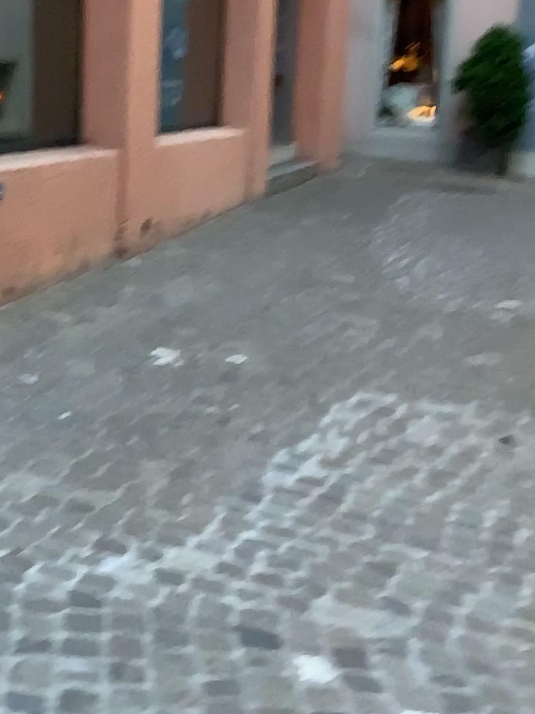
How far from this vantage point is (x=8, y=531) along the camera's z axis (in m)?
2.93

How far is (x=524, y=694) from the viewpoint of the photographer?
257 cm

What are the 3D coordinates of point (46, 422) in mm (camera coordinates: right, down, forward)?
(-710, 210, 3720)

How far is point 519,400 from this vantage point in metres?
4.61

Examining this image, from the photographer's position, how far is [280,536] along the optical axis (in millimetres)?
3163

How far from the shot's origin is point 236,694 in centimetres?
239

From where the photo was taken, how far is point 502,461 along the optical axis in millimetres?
3978

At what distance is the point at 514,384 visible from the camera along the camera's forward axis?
4793mm

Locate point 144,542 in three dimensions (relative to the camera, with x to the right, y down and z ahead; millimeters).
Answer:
(-315, 468, 3001)

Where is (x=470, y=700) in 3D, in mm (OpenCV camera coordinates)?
(417, 703, 2517)

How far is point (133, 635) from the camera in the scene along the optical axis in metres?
2.54

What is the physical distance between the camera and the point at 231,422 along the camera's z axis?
156 inches
